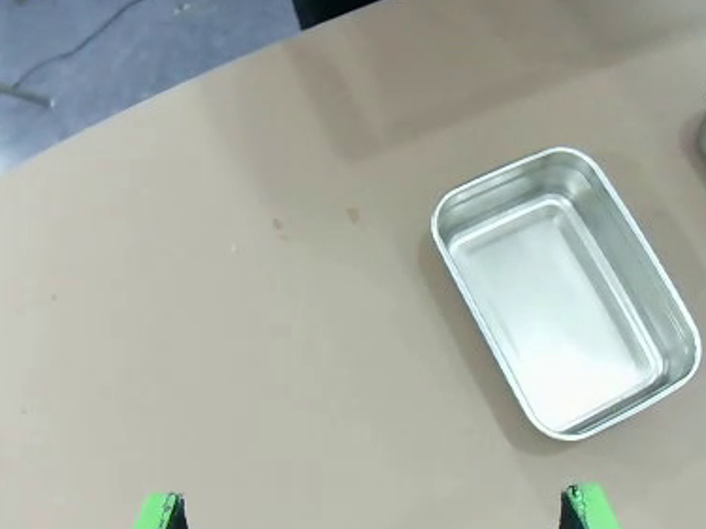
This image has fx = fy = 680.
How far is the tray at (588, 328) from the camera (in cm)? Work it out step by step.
True span ~ 13.0 cm
Edges: (484, 333), (648, 245)
Span in the image = sqrt((648 - 484)**2 + (333 - 245)**2) = 186 px
Depth = focal length * true span / span in the image = 680 * 13.0 / 186 = 47.5 cm
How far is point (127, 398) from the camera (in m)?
0.488
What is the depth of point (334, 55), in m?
0.557
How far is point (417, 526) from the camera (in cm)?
44.1
